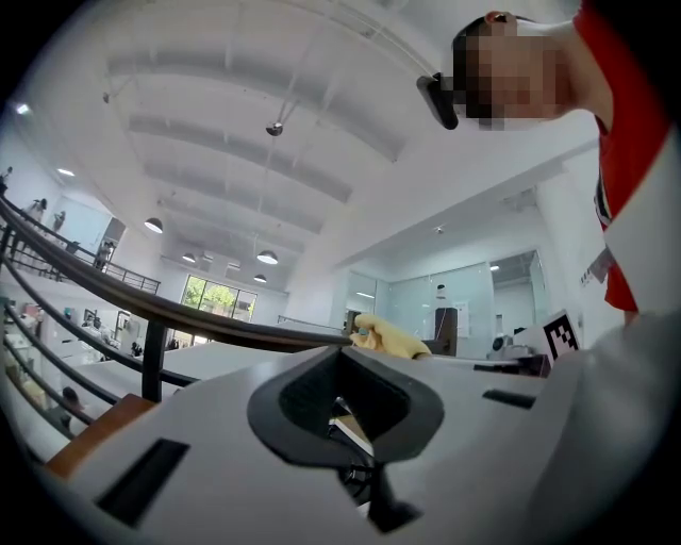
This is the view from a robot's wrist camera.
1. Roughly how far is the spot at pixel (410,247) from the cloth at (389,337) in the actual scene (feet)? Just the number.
12.8
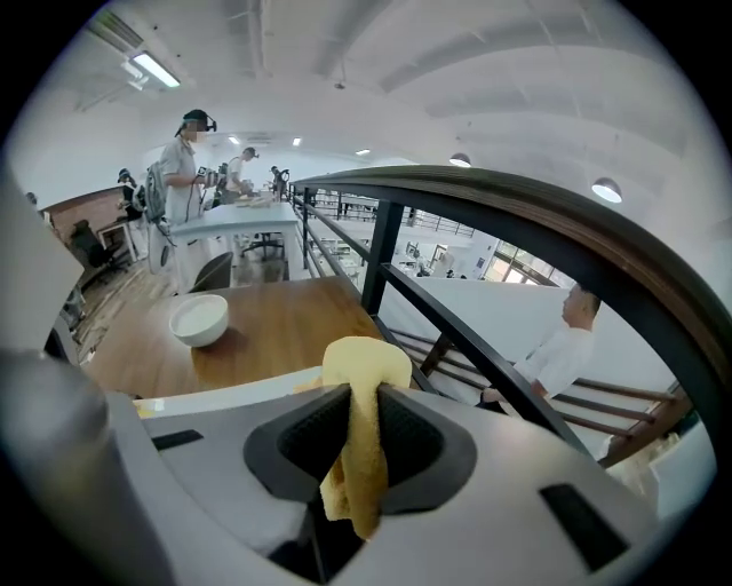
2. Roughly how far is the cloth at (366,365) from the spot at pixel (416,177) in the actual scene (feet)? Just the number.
1.0
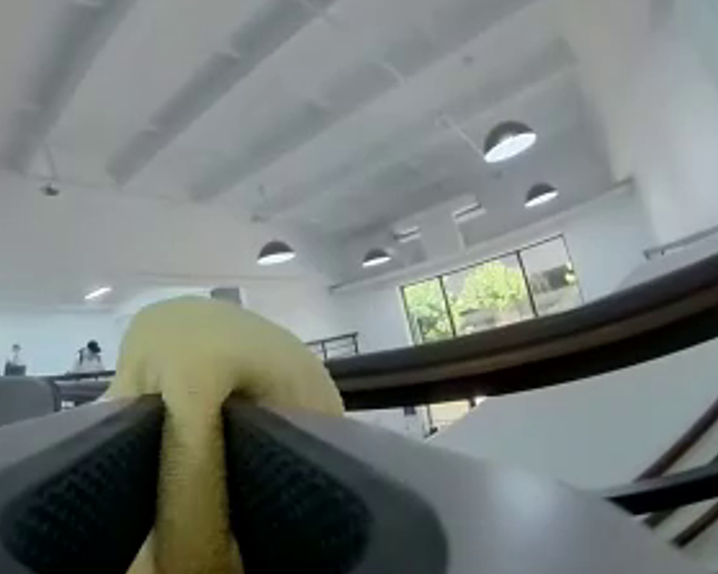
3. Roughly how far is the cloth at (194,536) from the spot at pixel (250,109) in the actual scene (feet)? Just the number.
13.7
